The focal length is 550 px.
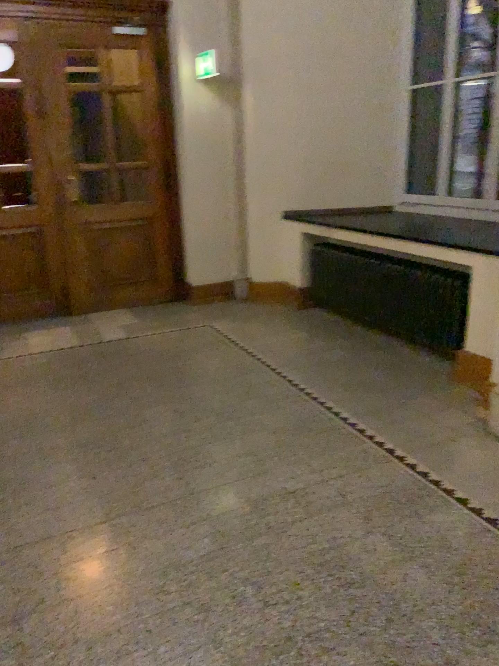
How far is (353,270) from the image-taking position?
15.9ft

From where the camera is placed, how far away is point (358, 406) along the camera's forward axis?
3.38 metres

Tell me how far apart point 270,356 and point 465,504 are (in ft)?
6.68

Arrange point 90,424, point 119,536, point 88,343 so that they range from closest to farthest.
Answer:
point 119,536
point 90,424
point 88,343

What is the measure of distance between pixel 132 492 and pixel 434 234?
298 centimetres

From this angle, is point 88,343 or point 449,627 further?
point 88,343

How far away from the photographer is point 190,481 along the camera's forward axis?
2.67 m

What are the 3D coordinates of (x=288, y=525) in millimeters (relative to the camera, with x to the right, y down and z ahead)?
(168, 836, 2320)

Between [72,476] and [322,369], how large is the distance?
190 centimetres

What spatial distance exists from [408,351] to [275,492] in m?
2.09

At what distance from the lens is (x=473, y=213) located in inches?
195

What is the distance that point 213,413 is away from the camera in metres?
3.35

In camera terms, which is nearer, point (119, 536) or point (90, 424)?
point (119, 536)

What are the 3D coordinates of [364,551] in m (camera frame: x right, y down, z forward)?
(0.45, 0.88, 2.15)

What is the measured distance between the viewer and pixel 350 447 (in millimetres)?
2908

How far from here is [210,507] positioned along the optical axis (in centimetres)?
246

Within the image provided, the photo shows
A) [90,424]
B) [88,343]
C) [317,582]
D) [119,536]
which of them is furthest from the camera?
[88,343]

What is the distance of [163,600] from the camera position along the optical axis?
195cm

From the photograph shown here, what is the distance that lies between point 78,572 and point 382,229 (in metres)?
3.56

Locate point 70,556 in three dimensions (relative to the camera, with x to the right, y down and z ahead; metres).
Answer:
(-0.70, 0.91, 2.18)

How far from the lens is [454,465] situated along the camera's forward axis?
8.85ft

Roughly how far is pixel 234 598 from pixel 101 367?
8.19ft
